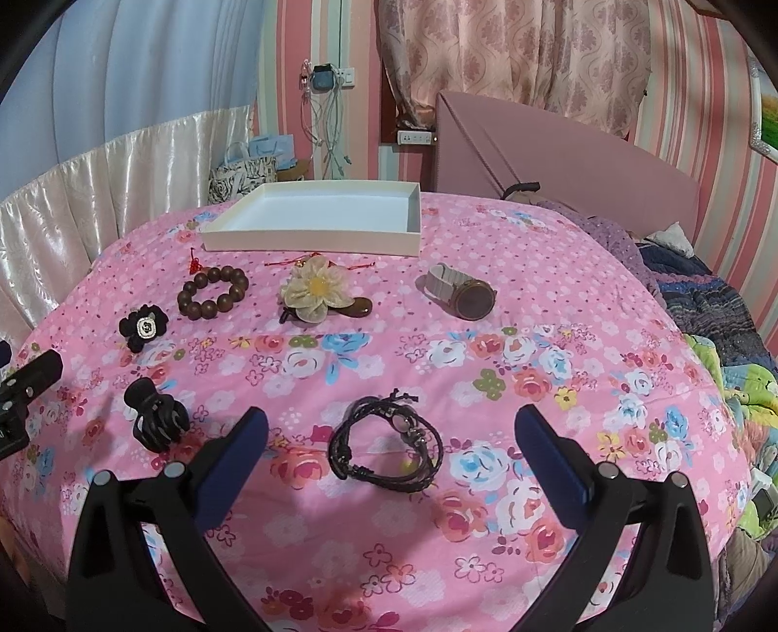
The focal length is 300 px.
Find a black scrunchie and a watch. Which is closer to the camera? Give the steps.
Black scrunchie: at (141, 325), depth ≈ 23.4 cm
Watch: at (471, 297), depth ≈ 28.6 cm
Compare the depths: 23.4 < 28.6
Closer: black scrunchie
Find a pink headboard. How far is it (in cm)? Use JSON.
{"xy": [492, 143], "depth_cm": 103.9}
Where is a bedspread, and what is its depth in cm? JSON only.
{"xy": [322, 552], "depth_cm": 13.0}
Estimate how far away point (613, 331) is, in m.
0.278
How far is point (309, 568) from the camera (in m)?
0.121
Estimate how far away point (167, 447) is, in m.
0.162
